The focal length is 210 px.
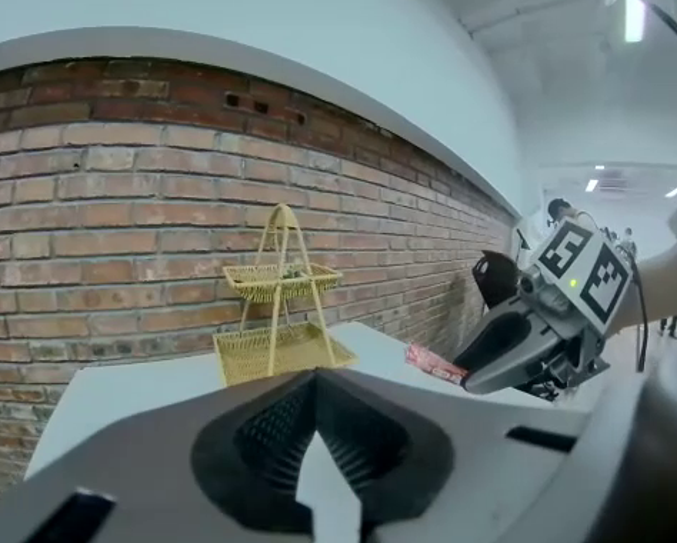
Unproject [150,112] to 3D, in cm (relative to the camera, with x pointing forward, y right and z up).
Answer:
(29.5, -39.8, 34.8)

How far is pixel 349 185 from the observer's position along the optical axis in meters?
0.665

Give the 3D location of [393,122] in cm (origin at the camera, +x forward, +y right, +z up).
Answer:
(62.8, 19.4, 49.4)

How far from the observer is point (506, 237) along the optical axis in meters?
2.267

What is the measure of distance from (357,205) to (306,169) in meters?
0.215

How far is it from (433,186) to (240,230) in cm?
94.0

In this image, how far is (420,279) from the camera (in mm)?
1015

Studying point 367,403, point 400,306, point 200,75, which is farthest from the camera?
point 400,306

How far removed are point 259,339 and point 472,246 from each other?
153.8 cm

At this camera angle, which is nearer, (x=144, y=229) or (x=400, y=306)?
(x=144, y=229)

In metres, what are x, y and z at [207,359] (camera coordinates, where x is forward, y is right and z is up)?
(0.434, -0.302, -0.211)

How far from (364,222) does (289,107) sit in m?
0.428

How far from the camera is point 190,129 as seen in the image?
0.360 m

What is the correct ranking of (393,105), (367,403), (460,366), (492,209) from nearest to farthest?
(367,403), (460,366), (393,105), (492,209)

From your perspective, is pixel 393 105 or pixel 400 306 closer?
pixel 393 105

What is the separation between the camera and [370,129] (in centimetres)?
69.0

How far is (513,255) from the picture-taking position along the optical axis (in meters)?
2.562

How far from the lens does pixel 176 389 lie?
31.4cm

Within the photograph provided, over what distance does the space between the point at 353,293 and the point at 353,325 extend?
10.7cm

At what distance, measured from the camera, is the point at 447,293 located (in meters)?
1.255

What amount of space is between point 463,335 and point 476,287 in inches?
15.34

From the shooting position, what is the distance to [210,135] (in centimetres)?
39.1

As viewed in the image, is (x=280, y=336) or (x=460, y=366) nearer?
(x=460, y=366)
